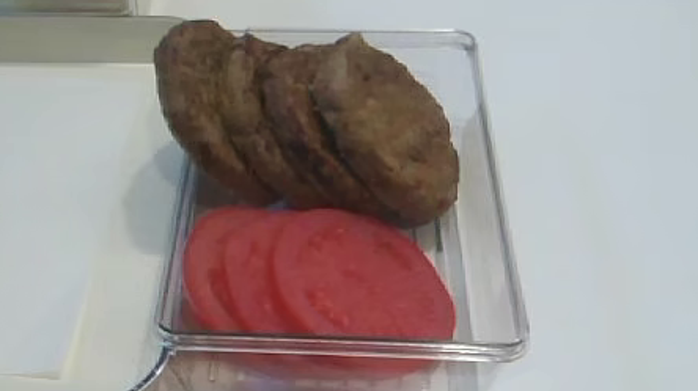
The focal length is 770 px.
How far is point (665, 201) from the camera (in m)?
0.380
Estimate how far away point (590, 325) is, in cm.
33.6
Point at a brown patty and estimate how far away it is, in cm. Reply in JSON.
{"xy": [189, 58], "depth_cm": 33.2}
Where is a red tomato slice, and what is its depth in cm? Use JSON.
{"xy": [206, 291], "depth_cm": 30.2}
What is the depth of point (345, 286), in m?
0.311
